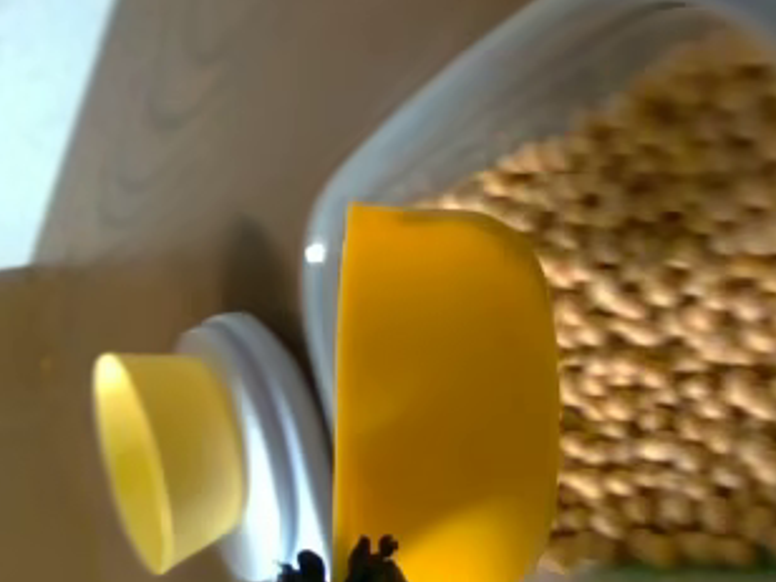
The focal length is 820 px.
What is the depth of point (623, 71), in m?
0.148
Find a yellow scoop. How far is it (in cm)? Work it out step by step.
Location: (449, 346)
Endpoints: (338, 404), (557, 408)
Size in pixels = sqrt((557 - 338)^2 + (408 - 404)^2) = 219 px
Real size ≈ 3.0 cm
Depth = focal length * real size / size in pixels = 820 * 3.0 / 219 = 11.2 cm
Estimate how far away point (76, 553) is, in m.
1.158
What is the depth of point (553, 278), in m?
0.182
